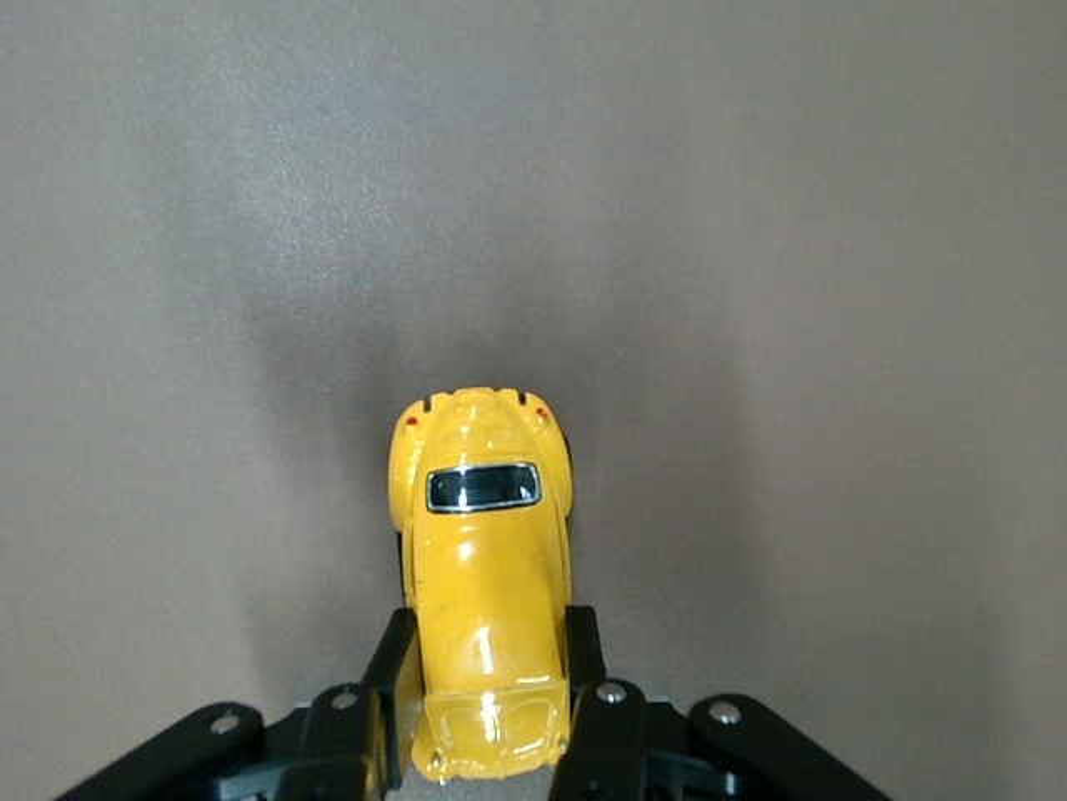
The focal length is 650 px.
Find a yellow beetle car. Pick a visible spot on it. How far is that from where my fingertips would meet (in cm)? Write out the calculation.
Where the fingertips would meet: at (495, 638), depth: about 16.4 cm
Yellow beetle car: at (482, 568), depth: about 14.7 cm
Forward = object depth - fingertip depth = 14.7 - 16.4 = -1.7 cm
Right of the fingertips: about -0.2 cm
Down from the fingertips: about -2.2 cm
Straight-line distance = sqrt(forward^2 + right^2 + down^2) = sqrt((-1.7)^2 + (-0.2)^2 + (-2.2)^2) = 2.8 cm
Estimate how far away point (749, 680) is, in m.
0.206
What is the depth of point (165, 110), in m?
0.162
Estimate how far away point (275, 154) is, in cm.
16.7
